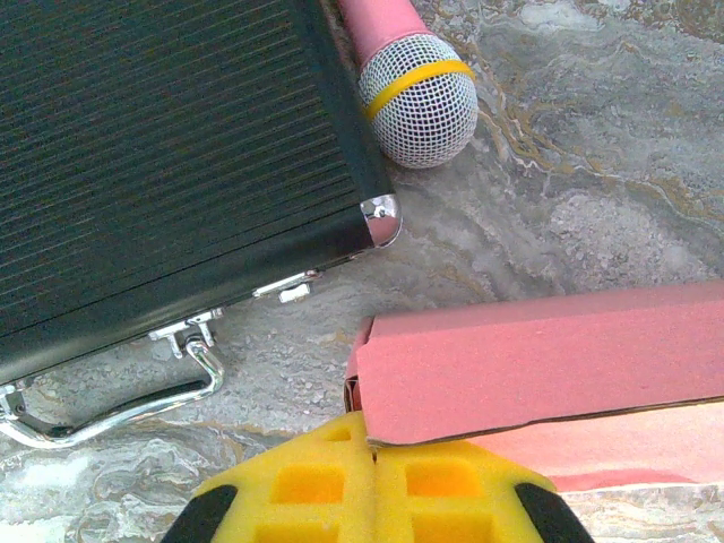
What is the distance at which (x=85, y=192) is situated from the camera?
0.16 meters

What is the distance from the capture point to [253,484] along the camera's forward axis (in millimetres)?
63

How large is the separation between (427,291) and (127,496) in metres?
0.18

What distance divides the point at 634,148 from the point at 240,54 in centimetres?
19.2

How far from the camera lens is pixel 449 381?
3.00 inches

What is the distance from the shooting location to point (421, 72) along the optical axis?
175 millimetres

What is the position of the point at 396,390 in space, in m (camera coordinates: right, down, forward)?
(0.005, 0.020, 0.075)

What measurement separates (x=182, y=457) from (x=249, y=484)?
0.19 meters

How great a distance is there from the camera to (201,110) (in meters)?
0.16

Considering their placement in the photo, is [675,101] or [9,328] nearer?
[9,328]

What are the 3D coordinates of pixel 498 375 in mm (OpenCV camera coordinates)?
(23, 18, 77)

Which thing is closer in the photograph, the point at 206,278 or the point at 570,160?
the point at 206,278

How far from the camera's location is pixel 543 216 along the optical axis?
22.3 cm

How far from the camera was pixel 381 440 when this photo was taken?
0.07 m

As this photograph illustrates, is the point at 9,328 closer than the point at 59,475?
Yes

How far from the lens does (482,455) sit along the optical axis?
0.07 metres

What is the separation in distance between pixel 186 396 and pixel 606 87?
0.26 metres

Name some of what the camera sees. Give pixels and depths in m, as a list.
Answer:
- black ribbed rectangular case (170, 146): 0.161 m
